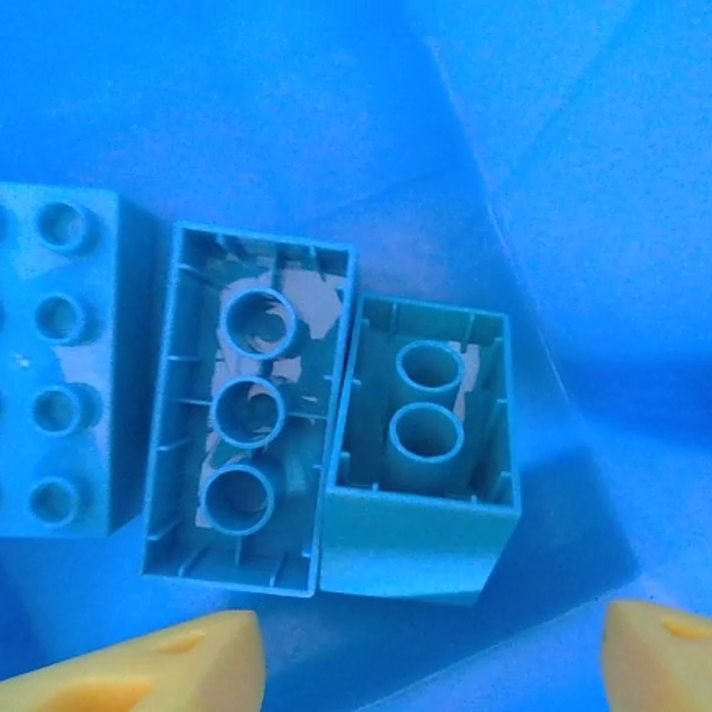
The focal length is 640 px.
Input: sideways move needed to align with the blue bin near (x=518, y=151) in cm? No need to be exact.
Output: right by 2
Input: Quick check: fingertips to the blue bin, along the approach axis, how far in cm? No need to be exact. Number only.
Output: 8
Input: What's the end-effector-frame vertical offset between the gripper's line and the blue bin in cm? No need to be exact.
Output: up by 6
